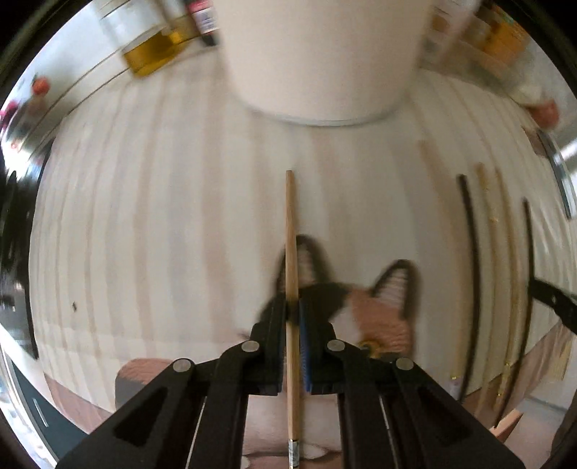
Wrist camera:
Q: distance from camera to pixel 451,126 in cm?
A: Approximately 14.3 cm
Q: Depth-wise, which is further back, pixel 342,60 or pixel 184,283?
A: Pixel 184,283
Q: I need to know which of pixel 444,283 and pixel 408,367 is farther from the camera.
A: Pixel 444,283
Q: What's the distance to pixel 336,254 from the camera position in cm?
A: Approximately 13.1 cm
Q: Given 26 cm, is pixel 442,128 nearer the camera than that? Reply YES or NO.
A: YES
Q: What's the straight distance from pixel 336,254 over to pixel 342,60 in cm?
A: Approximately 11.6 cm
